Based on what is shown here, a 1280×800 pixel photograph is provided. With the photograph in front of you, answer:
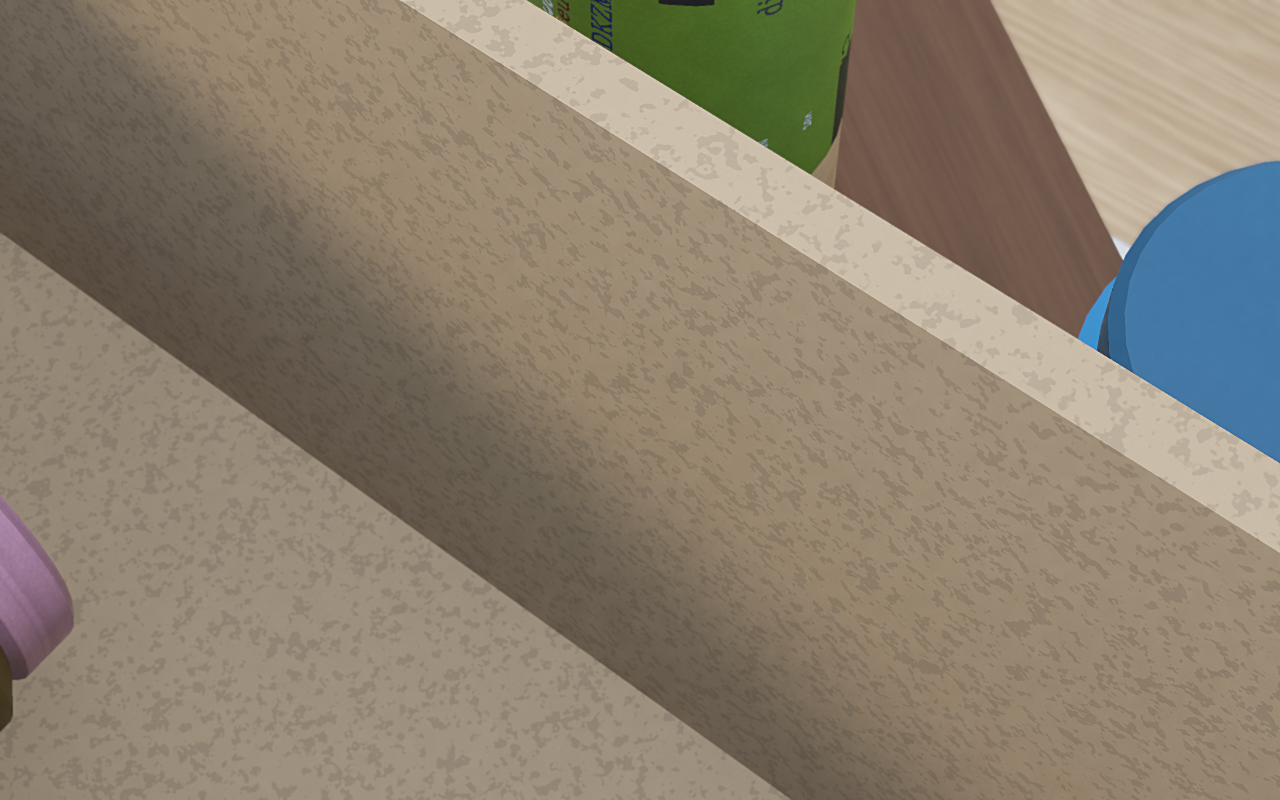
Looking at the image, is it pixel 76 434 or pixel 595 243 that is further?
pixel 76 434

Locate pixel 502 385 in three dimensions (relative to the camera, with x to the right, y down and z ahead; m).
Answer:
(-0.022, -0.002, 0.382)

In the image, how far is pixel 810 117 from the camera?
43.9 centimetres

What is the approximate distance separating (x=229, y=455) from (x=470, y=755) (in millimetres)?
79

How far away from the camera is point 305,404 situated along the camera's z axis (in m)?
0.45

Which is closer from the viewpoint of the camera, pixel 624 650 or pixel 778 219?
pixel 778 219

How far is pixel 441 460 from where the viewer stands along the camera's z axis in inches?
16.70

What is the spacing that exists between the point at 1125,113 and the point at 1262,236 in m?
1.32

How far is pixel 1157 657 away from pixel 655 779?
0.15 metres

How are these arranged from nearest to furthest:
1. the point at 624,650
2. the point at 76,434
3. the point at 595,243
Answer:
the point at 595,243
the point at 624,650
the point at 76,434

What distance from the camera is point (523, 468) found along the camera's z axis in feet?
1.32

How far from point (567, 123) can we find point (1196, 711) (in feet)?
0.36

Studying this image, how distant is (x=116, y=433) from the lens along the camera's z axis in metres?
0.47

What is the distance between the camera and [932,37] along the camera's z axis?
1.720 feet

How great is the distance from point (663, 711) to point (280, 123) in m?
0.14

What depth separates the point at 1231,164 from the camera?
1.60 m

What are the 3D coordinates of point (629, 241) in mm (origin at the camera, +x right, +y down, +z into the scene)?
(-1, -21, 319)

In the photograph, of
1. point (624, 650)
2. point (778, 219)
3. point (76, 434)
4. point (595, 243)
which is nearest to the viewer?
point (778, 219)

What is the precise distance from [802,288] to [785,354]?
0.02 metres

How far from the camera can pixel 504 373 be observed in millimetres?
378

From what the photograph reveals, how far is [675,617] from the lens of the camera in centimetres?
40.5

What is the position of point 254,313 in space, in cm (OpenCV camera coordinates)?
(-6.9, -1.5, 43.2)

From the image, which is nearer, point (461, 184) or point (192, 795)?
point (461, 184)
